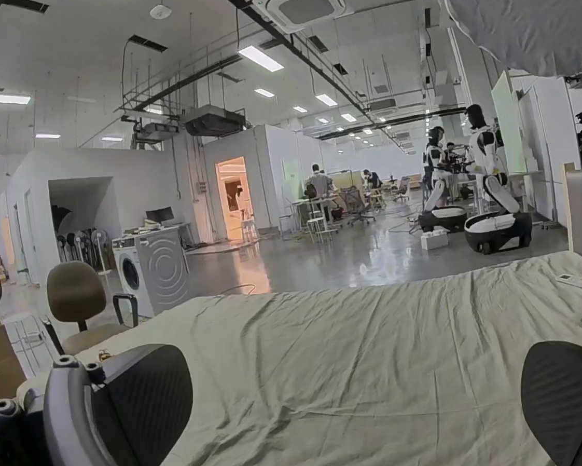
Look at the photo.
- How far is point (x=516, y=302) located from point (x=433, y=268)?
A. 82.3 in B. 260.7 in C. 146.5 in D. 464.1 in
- A. 82.3 in
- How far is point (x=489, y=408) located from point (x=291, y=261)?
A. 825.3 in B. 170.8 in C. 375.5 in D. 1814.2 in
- B. 170.8 in
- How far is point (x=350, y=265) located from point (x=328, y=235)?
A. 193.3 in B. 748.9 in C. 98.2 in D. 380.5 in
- C. 98.2 in
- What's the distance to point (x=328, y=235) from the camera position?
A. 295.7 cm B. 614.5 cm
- B. 614.5 cm
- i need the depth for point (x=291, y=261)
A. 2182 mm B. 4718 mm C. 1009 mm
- B. 4718 mm
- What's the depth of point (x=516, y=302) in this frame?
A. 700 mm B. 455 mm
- A. 700 mm
